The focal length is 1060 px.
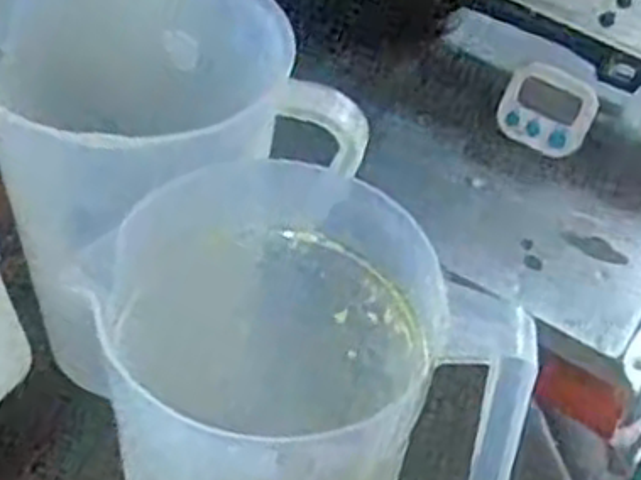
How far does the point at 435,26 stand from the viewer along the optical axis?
86.4 centimetres

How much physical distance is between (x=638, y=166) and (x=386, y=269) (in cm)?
44.7

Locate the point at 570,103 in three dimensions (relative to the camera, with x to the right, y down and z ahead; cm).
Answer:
(18.4, -10.0, 77.3)

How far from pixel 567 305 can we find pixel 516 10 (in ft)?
0.870

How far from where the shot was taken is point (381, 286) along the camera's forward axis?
46.1 cm

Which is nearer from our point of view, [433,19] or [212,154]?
[212,154]

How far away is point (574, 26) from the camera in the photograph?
2.682 feet

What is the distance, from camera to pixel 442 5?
848 mm

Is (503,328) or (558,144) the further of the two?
(558,144)

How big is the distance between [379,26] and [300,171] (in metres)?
0.448

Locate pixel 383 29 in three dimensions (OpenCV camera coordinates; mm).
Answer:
(52, -174, 867)

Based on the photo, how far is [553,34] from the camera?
83.6cm

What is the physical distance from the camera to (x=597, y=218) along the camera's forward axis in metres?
0.759

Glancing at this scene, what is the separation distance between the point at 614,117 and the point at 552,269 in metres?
0.185

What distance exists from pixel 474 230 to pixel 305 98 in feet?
0.877

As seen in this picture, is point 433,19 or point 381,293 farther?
point 433,19

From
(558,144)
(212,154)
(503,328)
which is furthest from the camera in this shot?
(558,144)

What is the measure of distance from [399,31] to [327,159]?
39.7 cm

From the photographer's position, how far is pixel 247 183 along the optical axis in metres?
0.454

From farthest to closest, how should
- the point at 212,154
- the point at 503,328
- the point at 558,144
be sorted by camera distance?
the point at 558,144 → the point at 212,154 → the point at 503,328

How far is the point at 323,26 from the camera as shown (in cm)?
86.7

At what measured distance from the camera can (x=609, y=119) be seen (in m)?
0.837

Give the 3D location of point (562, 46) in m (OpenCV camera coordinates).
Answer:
(0.195, -0.156, 0.846)
